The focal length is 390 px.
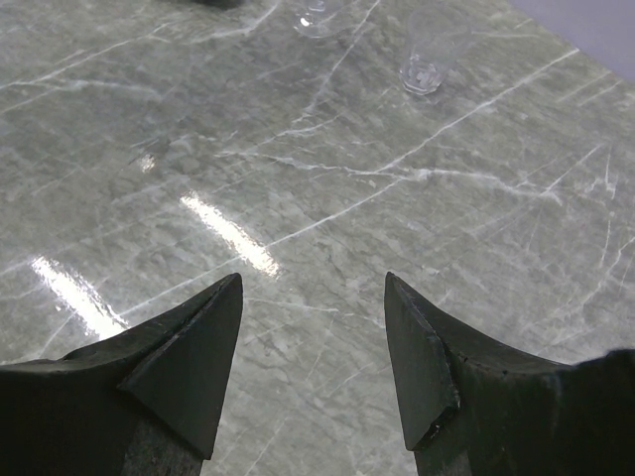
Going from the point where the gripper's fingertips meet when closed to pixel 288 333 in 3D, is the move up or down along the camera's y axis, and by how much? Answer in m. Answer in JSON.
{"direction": "down", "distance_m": 0.070}

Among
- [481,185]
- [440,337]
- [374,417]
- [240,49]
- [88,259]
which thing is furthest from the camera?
[240,49]

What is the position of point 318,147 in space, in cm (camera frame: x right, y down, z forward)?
(-0.6, -9.3, 41.2)

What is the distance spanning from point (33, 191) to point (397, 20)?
0.44m

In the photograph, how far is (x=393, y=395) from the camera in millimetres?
342

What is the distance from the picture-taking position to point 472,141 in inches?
16.73

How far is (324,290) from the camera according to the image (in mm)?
367

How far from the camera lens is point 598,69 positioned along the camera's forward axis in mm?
465

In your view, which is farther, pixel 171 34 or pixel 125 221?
pixel 171 34

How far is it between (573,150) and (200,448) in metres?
0.47

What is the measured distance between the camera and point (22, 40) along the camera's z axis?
0.43m

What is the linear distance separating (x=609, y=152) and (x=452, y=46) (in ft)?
0.70

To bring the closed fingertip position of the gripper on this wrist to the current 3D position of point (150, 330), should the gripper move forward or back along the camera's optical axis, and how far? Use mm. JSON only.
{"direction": "back", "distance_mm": 59}

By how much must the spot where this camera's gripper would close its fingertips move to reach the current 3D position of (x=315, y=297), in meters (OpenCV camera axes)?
(-0.004, 0.038, 0.215)

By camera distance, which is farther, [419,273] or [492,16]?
[492,16]

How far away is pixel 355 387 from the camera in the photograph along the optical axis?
34.2cm

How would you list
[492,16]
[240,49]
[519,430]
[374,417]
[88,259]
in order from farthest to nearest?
[492,16], [240,49], [88,259], [374,417], [519,430]

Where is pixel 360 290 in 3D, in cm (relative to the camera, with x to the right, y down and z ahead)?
(3.4, 5.1, 36.9)

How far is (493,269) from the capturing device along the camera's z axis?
0.38 metres

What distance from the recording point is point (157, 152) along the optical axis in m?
0.40

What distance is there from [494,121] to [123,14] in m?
0.45

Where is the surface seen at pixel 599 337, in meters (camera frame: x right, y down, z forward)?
(0.262, 0.097, 0.368)

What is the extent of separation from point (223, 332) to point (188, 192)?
29.5 centimetres

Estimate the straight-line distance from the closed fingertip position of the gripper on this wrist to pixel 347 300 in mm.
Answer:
221

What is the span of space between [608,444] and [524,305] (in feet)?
1.24

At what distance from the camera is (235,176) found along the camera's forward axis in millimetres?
396

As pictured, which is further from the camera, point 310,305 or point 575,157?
point 575,157
